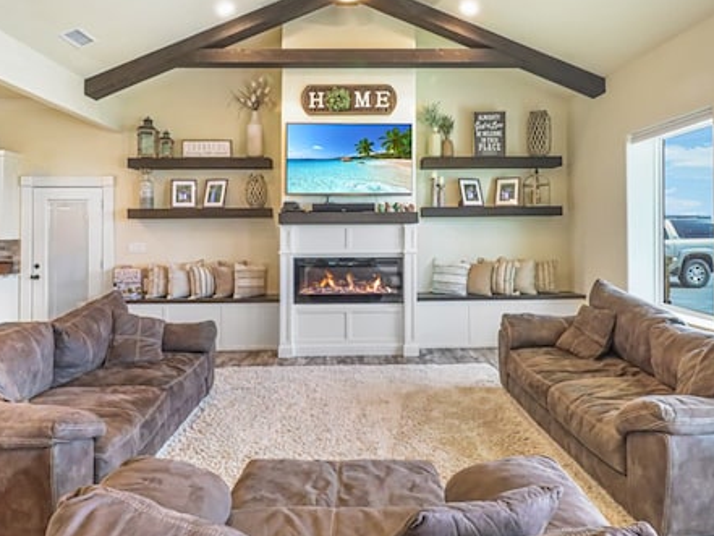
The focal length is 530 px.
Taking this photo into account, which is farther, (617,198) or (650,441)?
(617,198)

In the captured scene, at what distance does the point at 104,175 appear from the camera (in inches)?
248

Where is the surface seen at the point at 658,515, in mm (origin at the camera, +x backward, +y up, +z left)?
(-2331, -1052, -1286)

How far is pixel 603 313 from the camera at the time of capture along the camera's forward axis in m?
4.02

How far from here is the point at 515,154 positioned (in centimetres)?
655

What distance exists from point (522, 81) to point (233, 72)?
3548 mm

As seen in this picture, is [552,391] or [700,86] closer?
[552,391]

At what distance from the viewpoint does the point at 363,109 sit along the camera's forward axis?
5.76 m

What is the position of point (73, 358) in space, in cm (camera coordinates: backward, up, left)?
(-338, -57, 179)

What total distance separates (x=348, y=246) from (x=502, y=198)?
2.11 metres

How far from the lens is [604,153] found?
5624mm

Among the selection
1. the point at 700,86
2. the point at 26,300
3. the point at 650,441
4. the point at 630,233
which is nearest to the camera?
the point at 650,441

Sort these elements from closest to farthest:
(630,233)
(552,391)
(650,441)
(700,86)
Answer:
1. (650,441)
2. (552,391)
3. (700,86)
4. (630,233)

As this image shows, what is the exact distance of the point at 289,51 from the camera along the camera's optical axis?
17.7 ft

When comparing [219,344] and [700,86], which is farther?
[219,344]

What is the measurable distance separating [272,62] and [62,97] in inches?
81.4

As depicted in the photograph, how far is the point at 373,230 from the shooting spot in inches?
227

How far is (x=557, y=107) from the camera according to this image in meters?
6.52

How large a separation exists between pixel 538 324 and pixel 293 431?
211cm

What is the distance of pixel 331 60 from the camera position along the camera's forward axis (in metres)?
5.41

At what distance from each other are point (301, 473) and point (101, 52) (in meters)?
4.66

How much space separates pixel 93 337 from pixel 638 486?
10.7ft

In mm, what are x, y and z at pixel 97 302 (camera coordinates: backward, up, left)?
(-3856, -241, 1884)
